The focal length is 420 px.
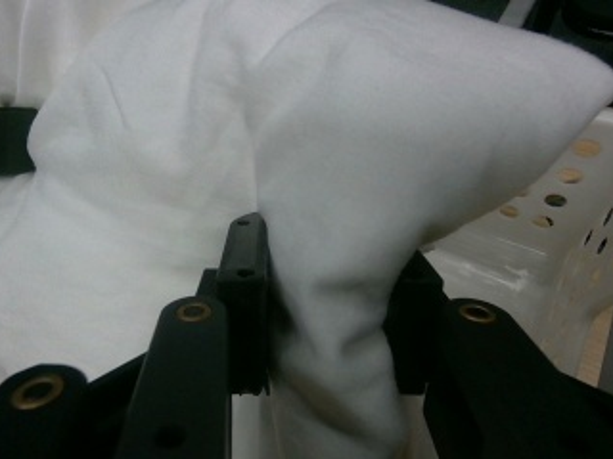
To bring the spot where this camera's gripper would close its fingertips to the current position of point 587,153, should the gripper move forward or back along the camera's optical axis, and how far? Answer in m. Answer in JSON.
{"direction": "forward", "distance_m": 0.061}

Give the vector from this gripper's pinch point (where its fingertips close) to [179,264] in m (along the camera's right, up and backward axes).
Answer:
(-0.034, -0.001, 0.000)

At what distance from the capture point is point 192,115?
113 mm

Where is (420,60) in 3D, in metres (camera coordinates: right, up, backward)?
(0.019, 0.029, -0.073)

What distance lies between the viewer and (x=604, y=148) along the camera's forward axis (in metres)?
0.168

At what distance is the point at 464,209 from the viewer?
0.251ft

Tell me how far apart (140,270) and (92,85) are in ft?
0.209

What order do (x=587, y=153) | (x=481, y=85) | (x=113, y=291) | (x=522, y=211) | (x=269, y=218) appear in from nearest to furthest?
(x=481, y=85), (x=269, y=218), (x=113, y=291), (x=587, y=153), (x=522, y=211)

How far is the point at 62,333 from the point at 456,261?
0.611 ft

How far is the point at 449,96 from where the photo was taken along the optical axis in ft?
0.227

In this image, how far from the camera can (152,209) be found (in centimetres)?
12.0

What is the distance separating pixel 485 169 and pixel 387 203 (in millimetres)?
17

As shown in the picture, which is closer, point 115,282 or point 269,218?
point 269,218

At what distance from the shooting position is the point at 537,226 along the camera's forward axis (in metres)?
0.211

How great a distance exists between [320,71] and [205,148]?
0.045 m

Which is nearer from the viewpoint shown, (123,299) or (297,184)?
(297,184)

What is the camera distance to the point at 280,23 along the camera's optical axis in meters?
0.096

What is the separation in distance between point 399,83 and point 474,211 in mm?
27

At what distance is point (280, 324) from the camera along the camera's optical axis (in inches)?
3.23

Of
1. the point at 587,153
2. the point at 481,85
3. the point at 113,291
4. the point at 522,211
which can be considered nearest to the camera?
the point at 481,85

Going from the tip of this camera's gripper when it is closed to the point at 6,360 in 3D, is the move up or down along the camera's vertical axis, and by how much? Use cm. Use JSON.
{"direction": "down", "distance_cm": 3.1}

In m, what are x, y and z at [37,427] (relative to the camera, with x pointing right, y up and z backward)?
(-0.033, -0.024, -0.047)

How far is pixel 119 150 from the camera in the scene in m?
0.125

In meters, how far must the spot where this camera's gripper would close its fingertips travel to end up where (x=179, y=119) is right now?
0.053

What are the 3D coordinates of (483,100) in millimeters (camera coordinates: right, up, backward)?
(28, 21, -69)

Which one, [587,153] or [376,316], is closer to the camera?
[376,316]

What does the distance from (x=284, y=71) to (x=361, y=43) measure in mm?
17
